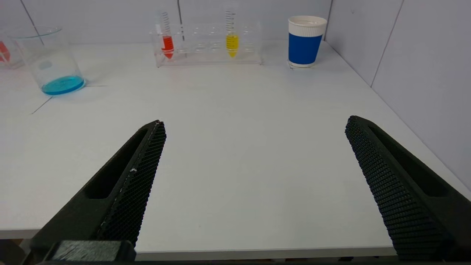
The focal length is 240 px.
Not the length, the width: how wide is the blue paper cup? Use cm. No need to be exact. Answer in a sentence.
The true width of the blue paper cup is 6 centimeters.
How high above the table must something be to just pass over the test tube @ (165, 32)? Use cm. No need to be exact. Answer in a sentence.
The top of the test tube @ (165, 32) is 9 centimeters above the table.
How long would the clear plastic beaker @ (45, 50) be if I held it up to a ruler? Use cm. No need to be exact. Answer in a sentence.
In the real world, the longest dimension of the clear plastic beaker @ (45, 50) is about 13 centimeters.
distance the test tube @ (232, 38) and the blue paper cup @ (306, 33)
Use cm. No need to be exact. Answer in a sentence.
The segment joining the test tube @ (232, 38) and the blue paper cup @ (306, 33) has a length of 15 centimeters.
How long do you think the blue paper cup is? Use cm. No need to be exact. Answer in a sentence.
Lengthwise, the blue paper cup comes in at around 11 centimeters.
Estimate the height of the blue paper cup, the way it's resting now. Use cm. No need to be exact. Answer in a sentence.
The blue paper cup stands 9 centimeters high.
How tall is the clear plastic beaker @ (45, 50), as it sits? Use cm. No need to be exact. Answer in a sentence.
The clear plastic beaker @ (45, 50) rises 10 centimeters from the table.
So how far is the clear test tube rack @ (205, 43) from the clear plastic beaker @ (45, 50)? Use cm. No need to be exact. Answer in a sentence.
In the real scene, the clear test tube rack @ (205, 43) and the clear plastic beaker @ (45, 50) are separated by 30 centimeters, point to point.
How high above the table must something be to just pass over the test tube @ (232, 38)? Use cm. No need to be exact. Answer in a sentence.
Measured up from the table, the highest point of the test tube @ (232, 38) is at 11 centimeters.
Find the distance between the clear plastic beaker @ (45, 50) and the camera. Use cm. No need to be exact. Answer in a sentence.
Seen from the camera, the clear plastic beaker @ (45, 50) lies at a depth of 39 centimeters.
